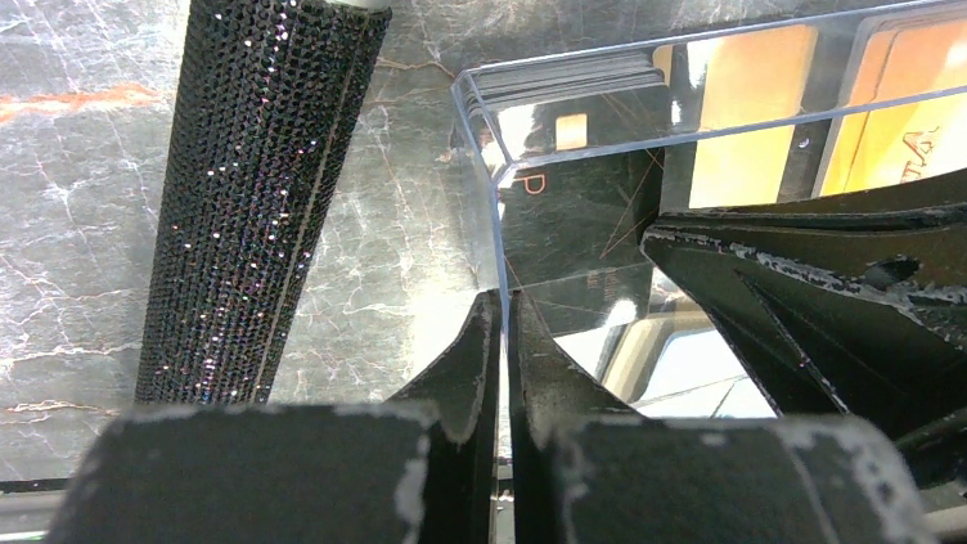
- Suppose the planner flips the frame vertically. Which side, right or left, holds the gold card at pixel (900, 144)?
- Right
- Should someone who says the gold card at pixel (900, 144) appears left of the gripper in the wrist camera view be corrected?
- Yes
